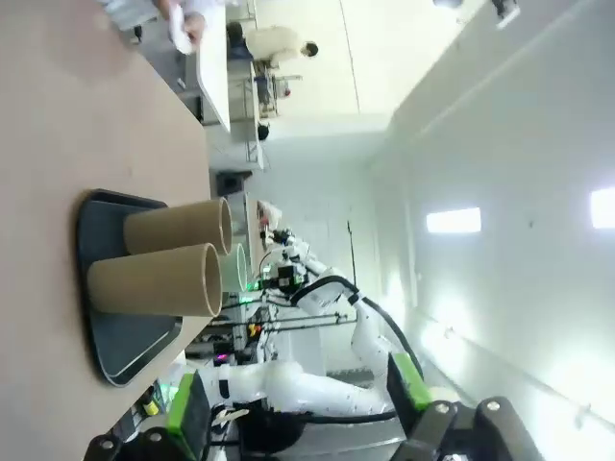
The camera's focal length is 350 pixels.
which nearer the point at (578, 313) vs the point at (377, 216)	point at (578, 313)
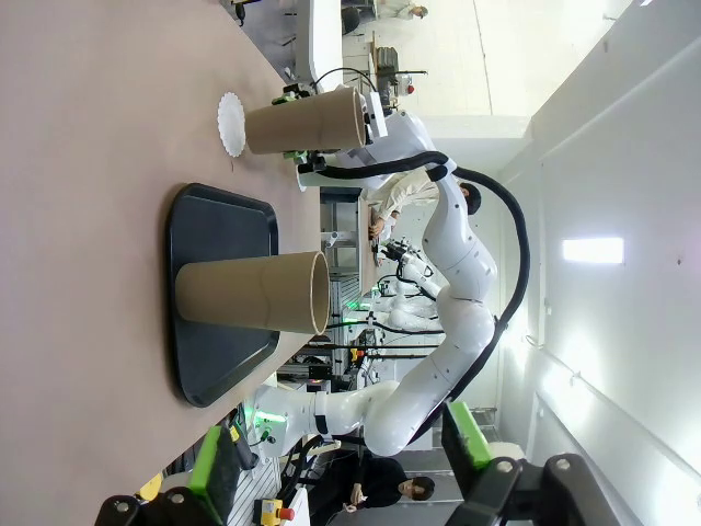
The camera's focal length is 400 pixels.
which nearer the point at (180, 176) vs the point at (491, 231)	point at (180, 176)
